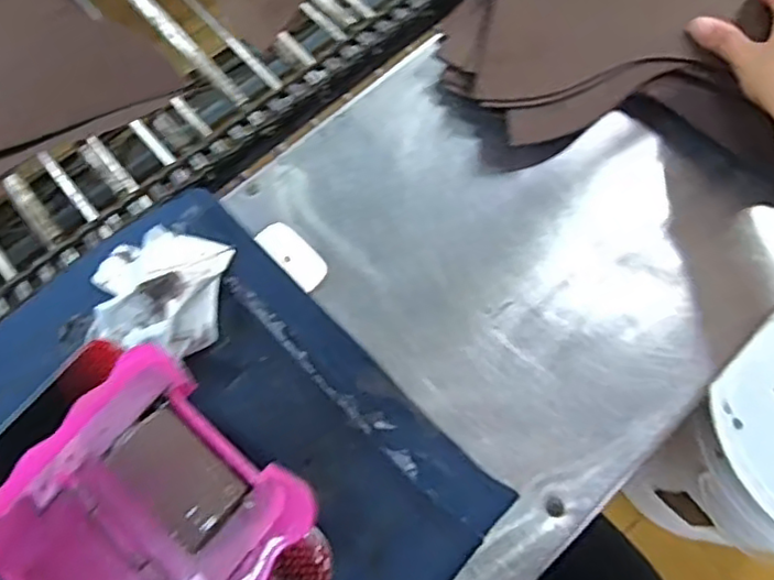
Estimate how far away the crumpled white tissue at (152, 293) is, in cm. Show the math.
Edges: (92, 277), (219, 303)
Physical size ~ 8.1 cm
Size in pixels = sqrt((219 - 92)**2 + (303 - 277)**2) = 130 px
Focal length ~ 680 px
Depth = focal length * physical size / size in pixels = 680 * 8.1 / 130 = 42.4 cm
